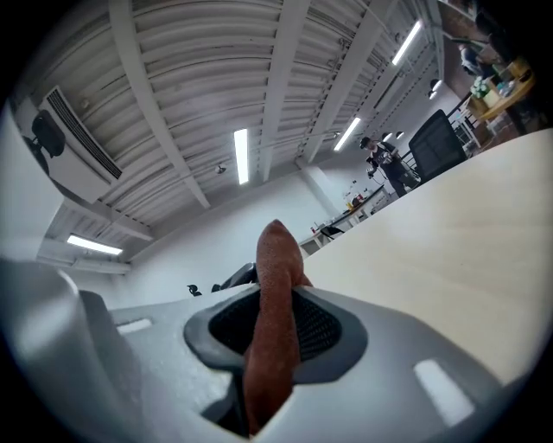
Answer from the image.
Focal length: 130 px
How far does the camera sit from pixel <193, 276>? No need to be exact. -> 276 cm.
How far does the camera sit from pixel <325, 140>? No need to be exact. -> 396 cm.
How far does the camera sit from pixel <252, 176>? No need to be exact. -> 372 cm.
